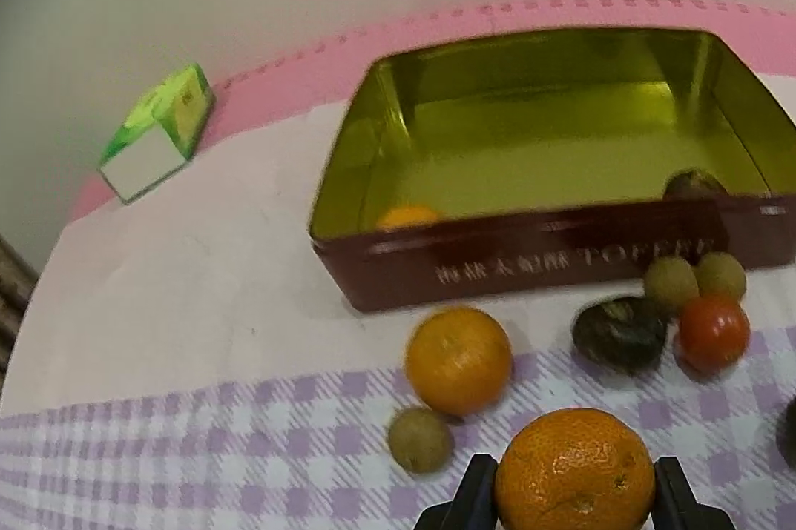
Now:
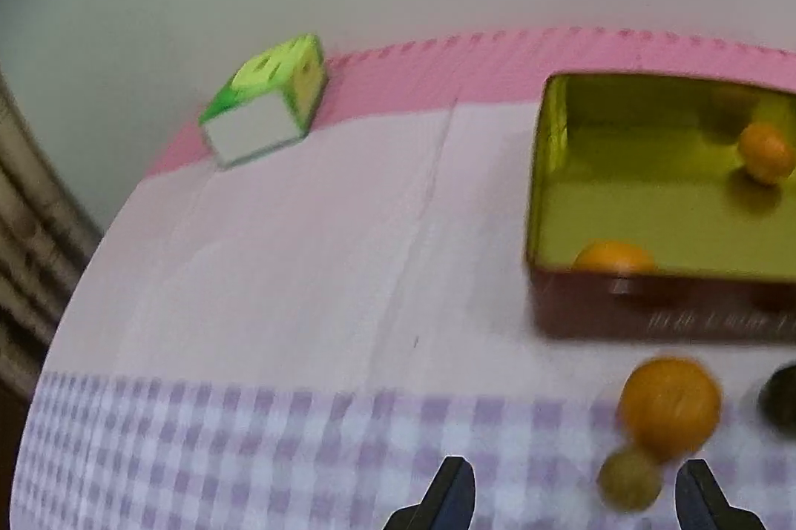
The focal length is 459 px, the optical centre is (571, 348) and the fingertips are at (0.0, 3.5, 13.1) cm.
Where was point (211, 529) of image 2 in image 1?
[116, 529]
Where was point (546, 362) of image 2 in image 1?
[356, 334]
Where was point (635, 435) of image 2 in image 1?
[418, 393]
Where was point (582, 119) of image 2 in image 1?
[417, 96]
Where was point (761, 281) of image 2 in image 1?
[553, 212]
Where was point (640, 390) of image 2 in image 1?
[420, 346]
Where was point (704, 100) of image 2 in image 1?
[549, 54]
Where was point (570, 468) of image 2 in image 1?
[373, 435]
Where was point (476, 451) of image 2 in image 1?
[292, 428]
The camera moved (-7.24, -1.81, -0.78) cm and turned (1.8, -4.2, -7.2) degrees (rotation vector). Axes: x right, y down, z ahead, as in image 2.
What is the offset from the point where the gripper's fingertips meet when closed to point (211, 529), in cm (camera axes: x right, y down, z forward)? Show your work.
Match in image 1: (116, 529)
Lens distortion: too large to triangulate
Depth by eye: about 16.6 cm
Right of the camera: about -18.4 cm
Down from the camera: about 9.2 cm
From the fingertips = (right, down, depth) - fingertips = (-18.4, 9.2, 16.6) - (0.0, 3.5, 13.1) = (-18.4, 5.7, 3.5) cm
Between the fingers? no
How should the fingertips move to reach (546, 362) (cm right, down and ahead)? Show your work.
Match in image 1: (356, 334)
Lens distortion: too large to triangulate
Depth by eye: about 21.1 cm
Right of the camera = (x - centre x) * depth / focal length = (546 - 571) * 21.1 / 459 = -1.1 cm
Down from the camera = (y - centre y) * depth / focal length = (362 - 348) * 21.1 / 459 = 0.6 cm
From the fingertips = (right, down, depth) - fingertips = (-1.1, 0.6, 21.1) - (0.0, 3.5, 13.1) = (-1.1, -2.9, 8.0) cm
Between the fingers? no
